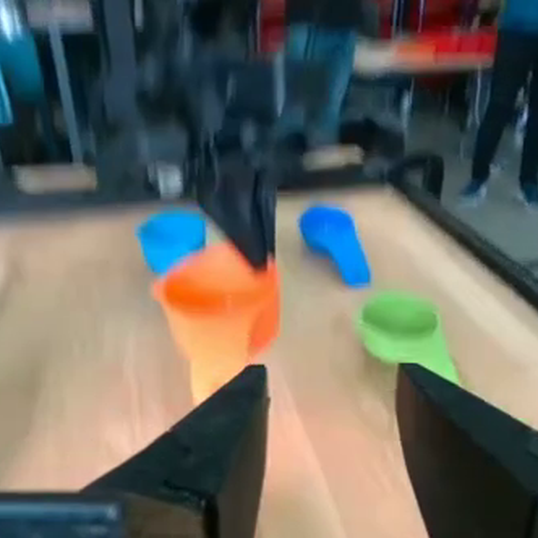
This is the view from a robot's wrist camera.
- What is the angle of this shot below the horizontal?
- 29 degrees
